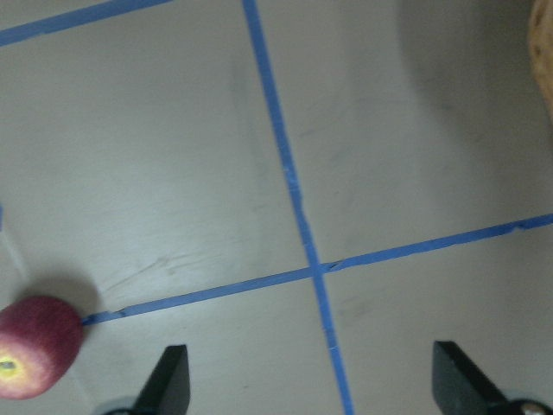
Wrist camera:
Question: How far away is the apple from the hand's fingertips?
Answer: 25.9 cm

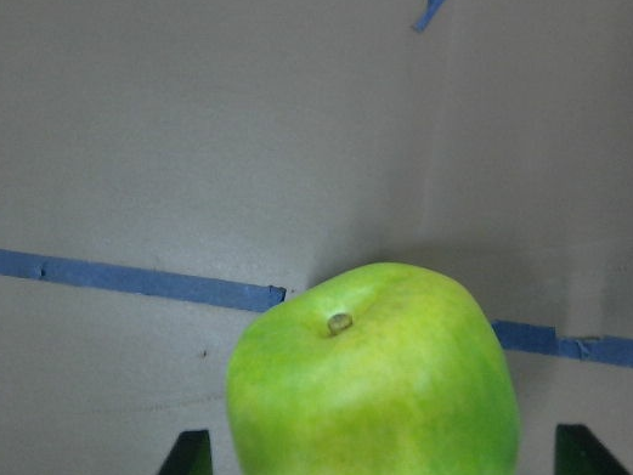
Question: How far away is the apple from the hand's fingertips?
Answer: 3.9 cm

